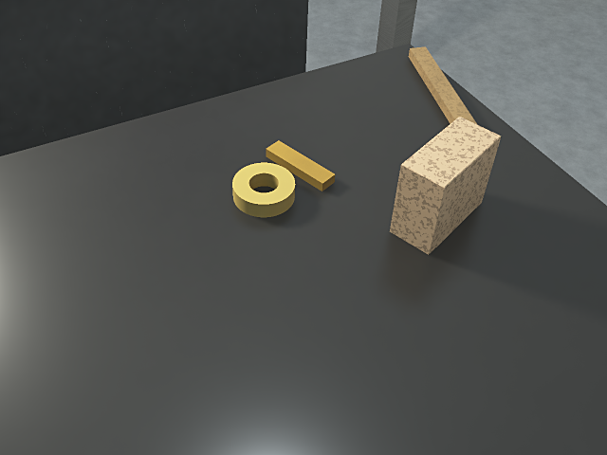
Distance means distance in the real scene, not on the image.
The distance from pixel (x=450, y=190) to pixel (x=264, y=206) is 193 mm.
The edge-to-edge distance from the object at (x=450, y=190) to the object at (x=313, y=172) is 92 mm.
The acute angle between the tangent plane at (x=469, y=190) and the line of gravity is 0°.
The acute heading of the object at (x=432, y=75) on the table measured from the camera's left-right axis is 77°.
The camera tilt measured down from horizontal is 45°.
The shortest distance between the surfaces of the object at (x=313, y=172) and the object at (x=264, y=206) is 16 mm.
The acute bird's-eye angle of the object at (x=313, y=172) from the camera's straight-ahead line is 50°.
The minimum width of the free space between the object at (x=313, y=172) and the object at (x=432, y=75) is 179 mm.
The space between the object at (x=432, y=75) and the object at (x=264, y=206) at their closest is 225 mm.
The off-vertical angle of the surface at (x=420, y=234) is 0°.
